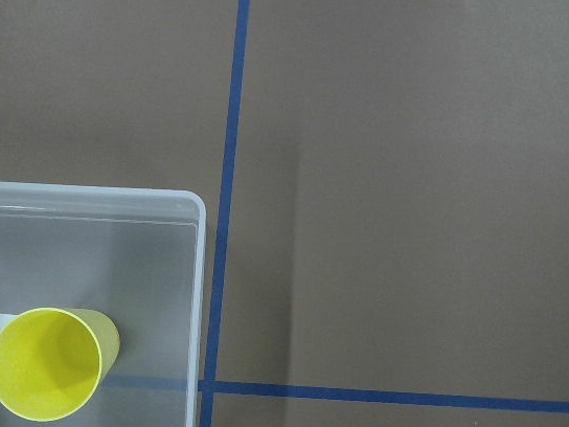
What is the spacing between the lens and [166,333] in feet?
1.375

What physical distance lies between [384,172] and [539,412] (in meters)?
0.261

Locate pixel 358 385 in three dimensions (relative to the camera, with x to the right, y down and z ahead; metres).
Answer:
(0.065, 0.153, 0.426)

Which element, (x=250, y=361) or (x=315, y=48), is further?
(x=315, y=48)

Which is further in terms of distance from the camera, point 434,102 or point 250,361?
point 434,102

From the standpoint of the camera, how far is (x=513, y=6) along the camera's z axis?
47.3 centimetres

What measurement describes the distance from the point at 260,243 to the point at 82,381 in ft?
0.608

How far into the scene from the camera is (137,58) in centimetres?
44.2

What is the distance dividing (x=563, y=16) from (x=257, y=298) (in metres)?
0.400

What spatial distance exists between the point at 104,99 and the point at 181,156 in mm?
85

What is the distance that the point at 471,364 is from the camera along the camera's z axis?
0.435m

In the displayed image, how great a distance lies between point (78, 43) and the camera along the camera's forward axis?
1.442 ft

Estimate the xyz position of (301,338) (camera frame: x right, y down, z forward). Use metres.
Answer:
(0.015, 0.111, 0.427)

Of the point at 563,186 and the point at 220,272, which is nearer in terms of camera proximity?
the point at 220,272

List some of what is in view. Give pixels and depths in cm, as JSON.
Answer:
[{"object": "cup", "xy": [47, 362], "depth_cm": 39.1}]

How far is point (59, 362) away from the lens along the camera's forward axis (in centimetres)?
40.0

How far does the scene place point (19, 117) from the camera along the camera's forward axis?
0.429 meters

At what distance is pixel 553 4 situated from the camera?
0.476m
